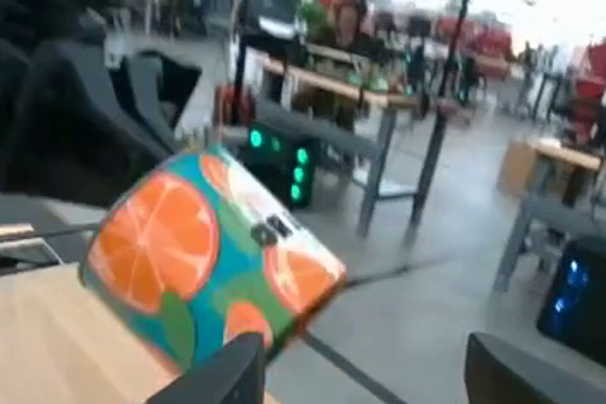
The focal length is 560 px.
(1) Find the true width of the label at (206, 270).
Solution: 6 cm
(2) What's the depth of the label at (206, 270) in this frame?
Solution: 15 cm
